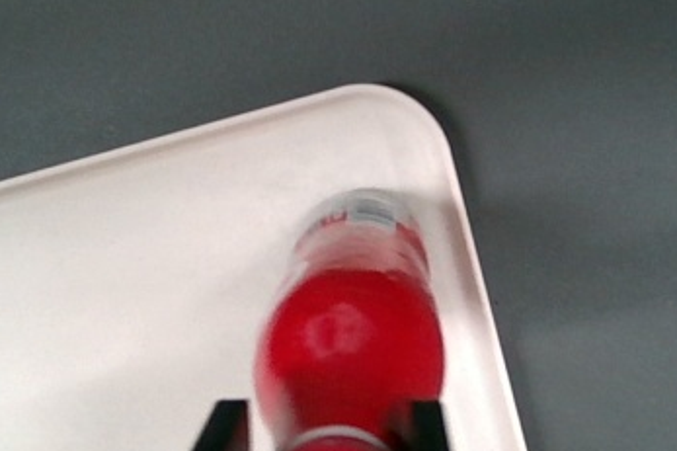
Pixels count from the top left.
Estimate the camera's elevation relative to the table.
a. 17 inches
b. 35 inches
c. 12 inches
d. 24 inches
c. 12 inches
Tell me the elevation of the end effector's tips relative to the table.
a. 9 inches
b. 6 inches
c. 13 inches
b. 6 inches
